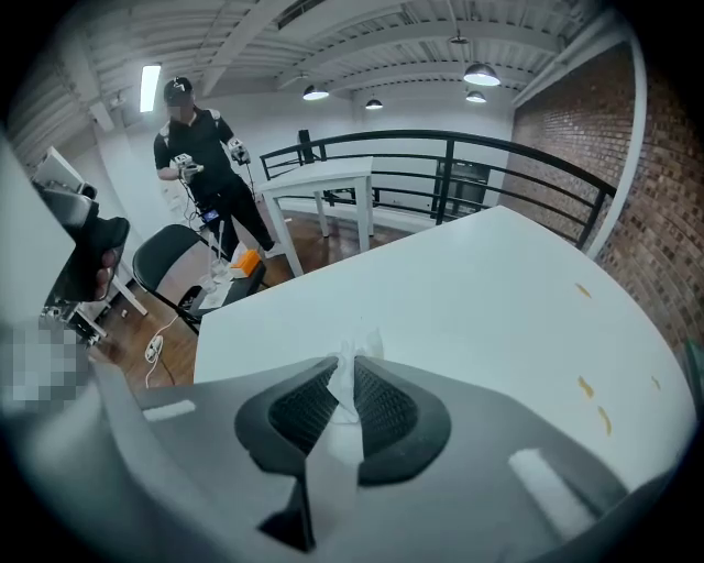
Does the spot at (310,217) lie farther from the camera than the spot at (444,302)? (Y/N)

Y

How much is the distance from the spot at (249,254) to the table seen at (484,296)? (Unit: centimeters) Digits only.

89.4

